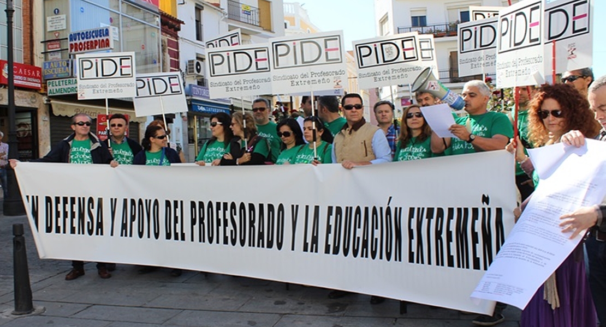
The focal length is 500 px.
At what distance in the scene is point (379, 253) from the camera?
13.4ft

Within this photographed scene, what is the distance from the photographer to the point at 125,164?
5.75m

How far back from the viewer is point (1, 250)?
23.5 ft

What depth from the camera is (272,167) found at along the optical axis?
467 cm

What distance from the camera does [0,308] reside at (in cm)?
464

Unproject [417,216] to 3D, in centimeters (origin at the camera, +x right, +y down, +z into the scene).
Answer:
(89, 41, 389)

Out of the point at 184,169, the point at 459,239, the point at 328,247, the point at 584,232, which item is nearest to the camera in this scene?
the point at 584,232

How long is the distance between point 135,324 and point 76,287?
61.0 inches

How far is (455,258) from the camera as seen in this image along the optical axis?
3721 mm

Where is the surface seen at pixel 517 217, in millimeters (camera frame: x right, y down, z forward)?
(1354, 342, 3158)

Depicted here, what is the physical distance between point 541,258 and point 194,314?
116 inches

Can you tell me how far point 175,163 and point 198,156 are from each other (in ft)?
1.11

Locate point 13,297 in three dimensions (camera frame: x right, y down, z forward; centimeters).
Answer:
(-289, 134, 500)

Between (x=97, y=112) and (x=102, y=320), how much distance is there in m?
15.6

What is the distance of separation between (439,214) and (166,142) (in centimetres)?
348

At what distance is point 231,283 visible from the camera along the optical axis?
17.5 feet

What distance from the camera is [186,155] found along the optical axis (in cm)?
2633

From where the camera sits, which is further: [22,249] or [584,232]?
[22,249]

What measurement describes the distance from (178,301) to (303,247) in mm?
1318

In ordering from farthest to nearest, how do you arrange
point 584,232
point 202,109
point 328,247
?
point 202,109 → point 328,247 → point 584,232

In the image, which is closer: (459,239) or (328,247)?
(459,239)

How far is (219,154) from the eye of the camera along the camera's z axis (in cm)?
585

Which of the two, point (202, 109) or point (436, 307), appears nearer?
point (436, 307)
